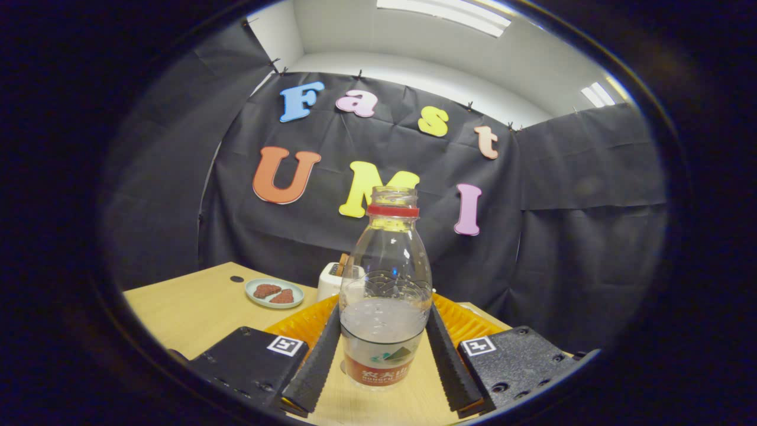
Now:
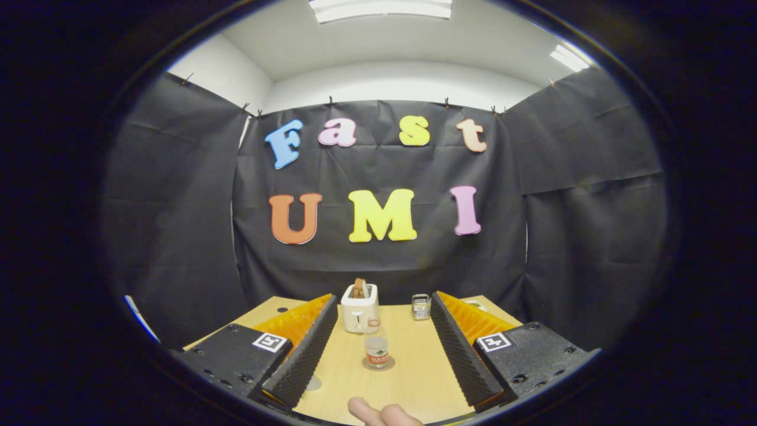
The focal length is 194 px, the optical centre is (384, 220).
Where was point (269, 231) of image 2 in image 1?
[250, 183]
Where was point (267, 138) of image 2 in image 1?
[283, 92]
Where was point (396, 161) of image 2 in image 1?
[409, 144]
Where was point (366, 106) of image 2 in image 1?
[392, 88]
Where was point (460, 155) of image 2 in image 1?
[472, 156]
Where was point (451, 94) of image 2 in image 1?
[475, 101]
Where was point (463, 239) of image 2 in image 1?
[459, 240]
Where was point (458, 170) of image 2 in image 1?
[467, 169]
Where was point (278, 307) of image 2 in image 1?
[232, 275]
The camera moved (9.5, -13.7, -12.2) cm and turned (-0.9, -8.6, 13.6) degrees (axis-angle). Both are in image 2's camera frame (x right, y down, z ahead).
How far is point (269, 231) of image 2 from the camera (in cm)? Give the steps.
In image 1: (250, 183)
Lens distortion: too large to triangulate
Depth by eye ≈ 99.3 cm
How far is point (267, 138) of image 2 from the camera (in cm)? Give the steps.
In image 1: (283, 92)
Lens distortion: too large to triangulate
Depth by eye ≈ 105.0 cm
